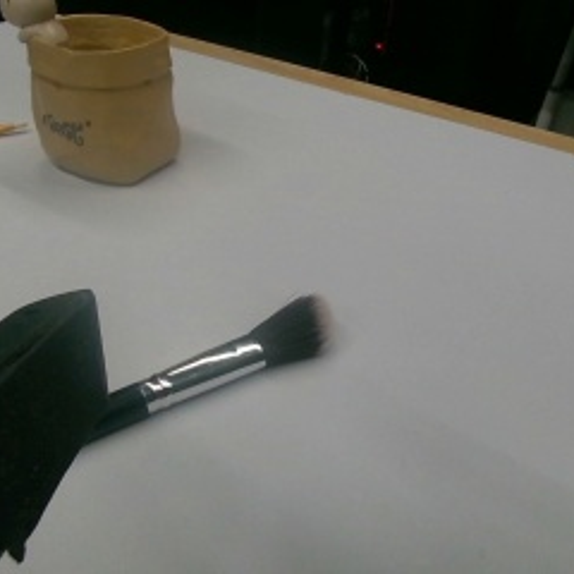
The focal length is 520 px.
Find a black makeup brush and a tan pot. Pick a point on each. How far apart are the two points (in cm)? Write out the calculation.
Black makeup brush: pixel (288, 340), depth ~ 20.0 cm
Tan pot: pixel (104, 118), depth ~ 28.1 cm
Difference in the image plane ~ 15.2 cm
Depth difference = 28.1 - 20.0 = 8.1 cm
Total distance = sqrt(difference in the image plane**2 + depth difference**2) = sqrt(15.2**2 + 8.1**2) = 17.2 cm
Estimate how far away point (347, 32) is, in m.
1.87
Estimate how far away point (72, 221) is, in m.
0.28
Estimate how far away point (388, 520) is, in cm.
15.9
